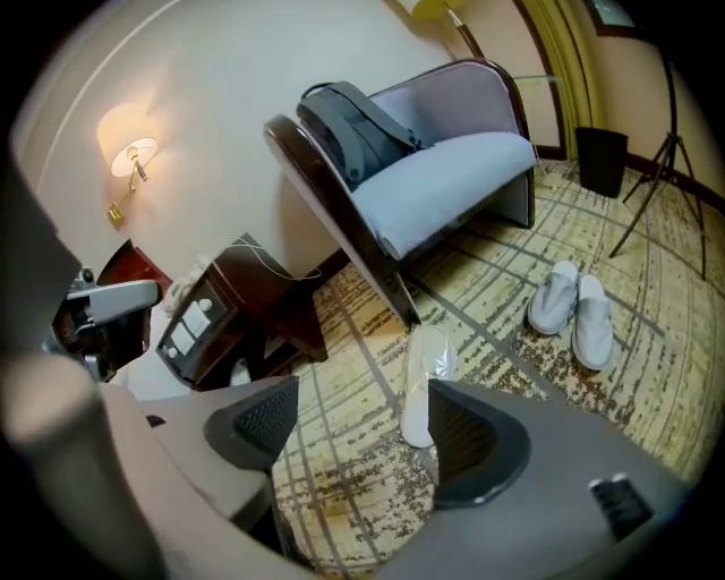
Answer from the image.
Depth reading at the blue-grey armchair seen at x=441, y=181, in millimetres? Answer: 307mm
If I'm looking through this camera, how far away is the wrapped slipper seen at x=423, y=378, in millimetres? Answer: 364mm
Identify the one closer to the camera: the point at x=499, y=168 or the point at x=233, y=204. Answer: the point at x=499, y=168
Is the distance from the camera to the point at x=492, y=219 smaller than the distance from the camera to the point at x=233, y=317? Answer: no
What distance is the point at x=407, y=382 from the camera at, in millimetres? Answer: 389mm
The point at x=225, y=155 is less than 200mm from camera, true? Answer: no
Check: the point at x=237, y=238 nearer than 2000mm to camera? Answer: yes
